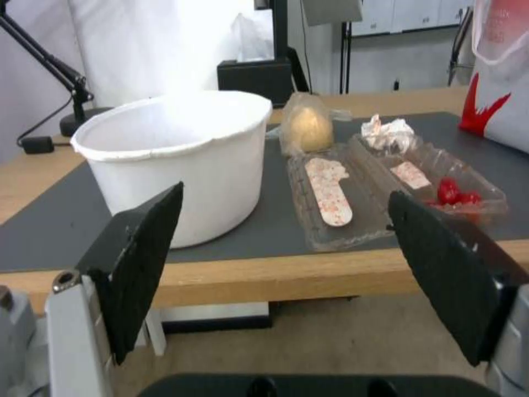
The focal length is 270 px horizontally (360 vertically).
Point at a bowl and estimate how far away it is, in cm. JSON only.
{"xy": [182, 160], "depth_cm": 24.7}
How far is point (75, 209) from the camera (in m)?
0.379
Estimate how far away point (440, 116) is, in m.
0.603
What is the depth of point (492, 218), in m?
0.304
